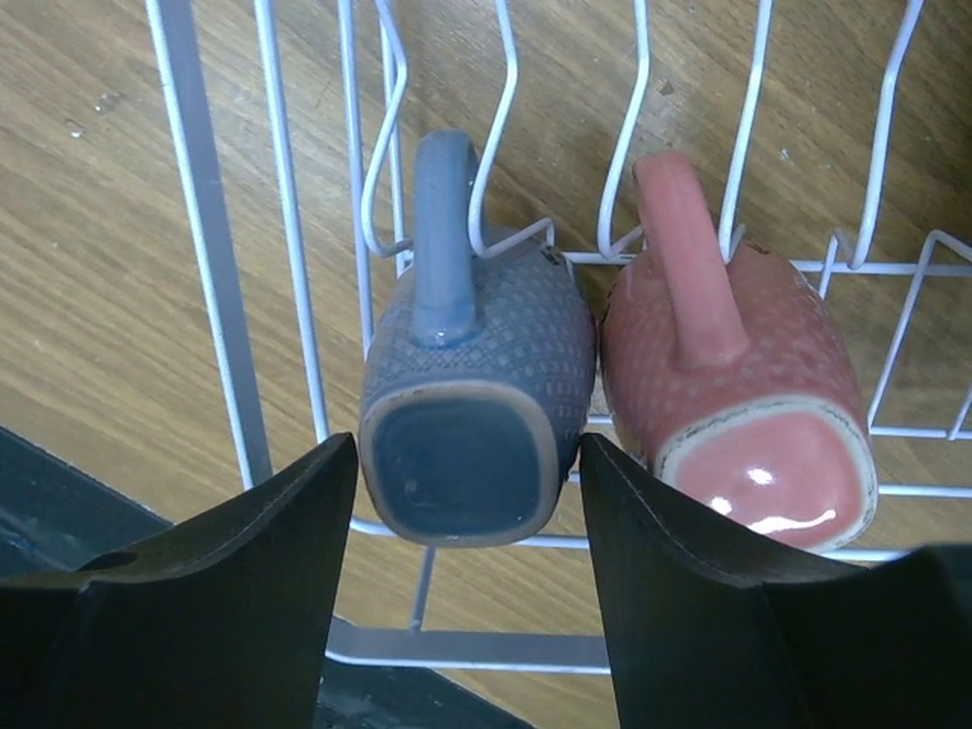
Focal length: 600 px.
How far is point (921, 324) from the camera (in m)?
0.222
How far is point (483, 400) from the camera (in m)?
0.120
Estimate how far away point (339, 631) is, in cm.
15.6
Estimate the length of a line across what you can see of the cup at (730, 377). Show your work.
Real span: about 8.3 cm
Opposite edges: (625, 270), (871, 520)
Span in the image = sqrt((871 - 625)^2 + (520 - 270)^2) = 351 px
